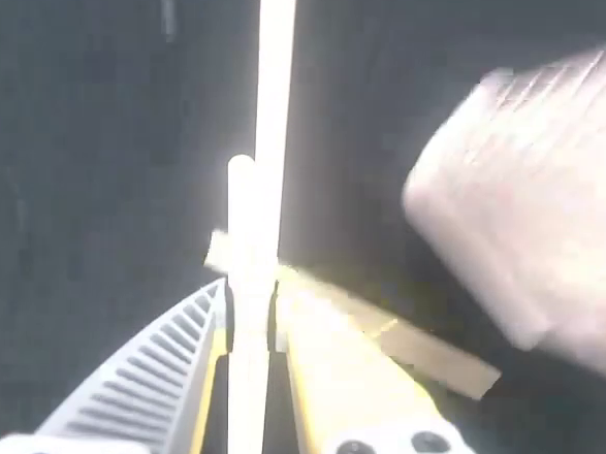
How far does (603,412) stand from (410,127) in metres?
0.232

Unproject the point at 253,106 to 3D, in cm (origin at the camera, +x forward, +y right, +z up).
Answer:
(22.9, -2.4, 5.9)

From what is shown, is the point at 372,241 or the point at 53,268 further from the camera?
the point at 372,241

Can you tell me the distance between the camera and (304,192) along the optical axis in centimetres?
24.3

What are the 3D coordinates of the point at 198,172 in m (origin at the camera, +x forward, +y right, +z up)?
(0.228, -0.051, 0.027)

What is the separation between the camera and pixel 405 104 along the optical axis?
0.813 ft

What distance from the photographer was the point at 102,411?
0.081 metres

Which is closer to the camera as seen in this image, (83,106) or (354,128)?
(83,106)

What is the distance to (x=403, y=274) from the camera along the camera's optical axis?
262 mm

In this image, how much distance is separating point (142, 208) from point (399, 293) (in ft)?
0.472

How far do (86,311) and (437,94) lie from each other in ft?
0.686

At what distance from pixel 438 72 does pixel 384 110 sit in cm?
3.5

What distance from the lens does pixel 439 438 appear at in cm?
7.6

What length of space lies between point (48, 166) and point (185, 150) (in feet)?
0.202

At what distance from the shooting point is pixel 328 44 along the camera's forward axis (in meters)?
0.234

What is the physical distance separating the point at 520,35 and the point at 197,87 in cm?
17.3

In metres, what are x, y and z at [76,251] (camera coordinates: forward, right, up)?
(0.220, -0.107, -0.011)

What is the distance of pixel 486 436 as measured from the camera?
0.962 feet

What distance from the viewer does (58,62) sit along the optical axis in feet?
0.683

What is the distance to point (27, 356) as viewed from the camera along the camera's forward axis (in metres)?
0.221
